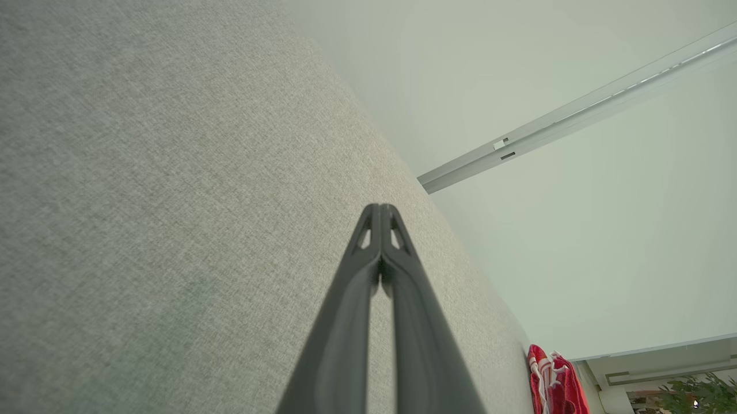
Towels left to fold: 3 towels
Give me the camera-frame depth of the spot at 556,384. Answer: 464 millimetres
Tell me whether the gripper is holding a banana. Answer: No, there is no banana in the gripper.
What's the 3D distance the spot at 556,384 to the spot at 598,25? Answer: 664 millimetres
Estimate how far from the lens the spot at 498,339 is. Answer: 439 millimetres
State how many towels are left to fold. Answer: There are 3 towels left to fold.
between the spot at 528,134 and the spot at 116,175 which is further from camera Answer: The spot at 528,134
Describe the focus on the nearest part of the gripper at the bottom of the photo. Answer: Blurry and out of focus
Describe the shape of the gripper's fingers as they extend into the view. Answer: The fingers are long and taper to a narrow tip where they meet.
